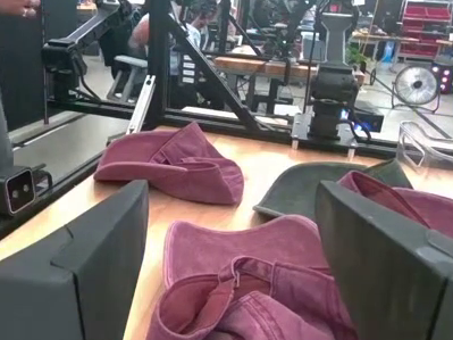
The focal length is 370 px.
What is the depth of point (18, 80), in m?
2.70
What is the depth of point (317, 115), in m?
0.73
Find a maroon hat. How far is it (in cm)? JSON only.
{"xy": [158, 148], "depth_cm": 59.8}
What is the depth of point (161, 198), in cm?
51.3
